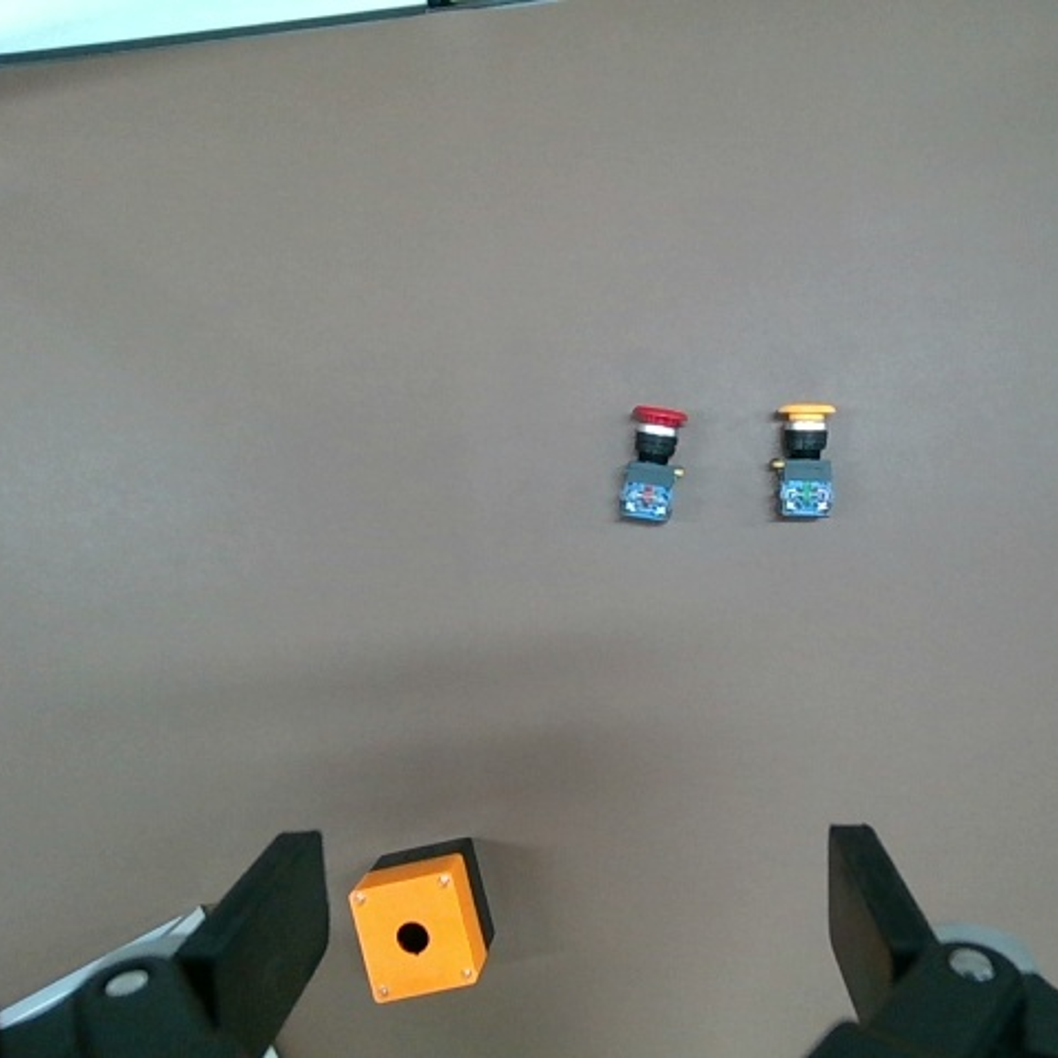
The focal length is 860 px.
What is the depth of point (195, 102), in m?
0.612
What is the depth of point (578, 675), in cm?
61.5
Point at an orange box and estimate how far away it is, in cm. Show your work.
Location: (419, 909)
Opposite edges: (359, 936), (488, 906)
Size in pixels = sqrt((488 - 359)^2 + (936 - 906)^2) = 132 px
Actual size: about 8.7 cm
Distance = focal length * actual size / size in pixels = 860 * 8.7 / 132 = 56.7 cm
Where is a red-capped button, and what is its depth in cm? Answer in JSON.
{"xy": [660, 417], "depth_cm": 58.5}
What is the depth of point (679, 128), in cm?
59.9
